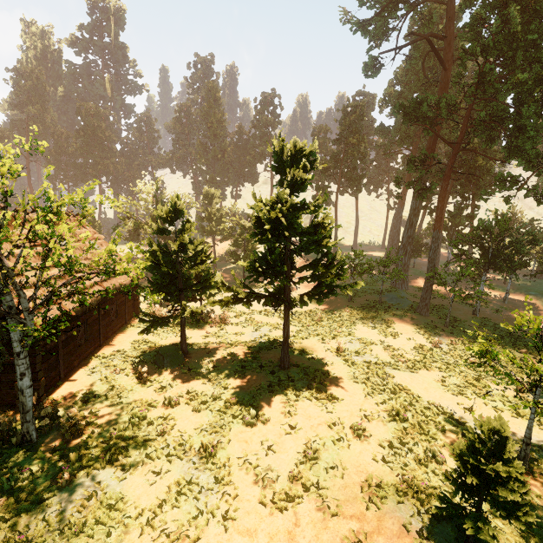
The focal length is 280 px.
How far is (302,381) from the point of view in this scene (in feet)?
45.1

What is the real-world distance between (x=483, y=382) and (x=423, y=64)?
115 ft

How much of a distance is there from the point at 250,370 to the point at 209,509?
22.3ft

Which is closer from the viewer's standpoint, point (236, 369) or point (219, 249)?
point (236, 369)

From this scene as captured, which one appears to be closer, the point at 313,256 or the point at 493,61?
the point at 493,61

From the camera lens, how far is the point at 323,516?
7.78 metres

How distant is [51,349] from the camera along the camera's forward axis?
1268 centimetres

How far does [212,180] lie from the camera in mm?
61465

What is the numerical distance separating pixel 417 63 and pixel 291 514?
47.4 m

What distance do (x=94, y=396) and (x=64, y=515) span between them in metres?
5.40

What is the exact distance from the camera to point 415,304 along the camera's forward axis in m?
26.6

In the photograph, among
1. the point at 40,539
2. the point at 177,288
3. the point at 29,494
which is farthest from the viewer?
the point at 177,288

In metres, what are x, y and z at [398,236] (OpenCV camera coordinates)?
(20.12, -5.55, 44.04)

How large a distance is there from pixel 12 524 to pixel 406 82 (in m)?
54.0

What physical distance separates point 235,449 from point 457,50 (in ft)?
160

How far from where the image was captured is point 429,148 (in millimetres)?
29982

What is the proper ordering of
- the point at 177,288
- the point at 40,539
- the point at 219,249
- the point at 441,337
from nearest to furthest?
the point at 40,539
the point at 177,288
the point at 441,337
the point at 219,249

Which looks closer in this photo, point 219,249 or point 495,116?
point 495,116

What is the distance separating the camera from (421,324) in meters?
22.7

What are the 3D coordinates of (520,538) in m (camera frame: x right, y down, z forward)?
(6.74, 7.22, 7.53)

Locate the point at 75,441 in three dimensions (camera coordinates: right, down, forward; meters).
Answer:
(-7.15, 6.20, 10.12)

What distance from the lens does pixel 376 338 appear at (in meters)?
19.1

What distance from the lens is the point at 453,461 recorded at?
9.78 metres
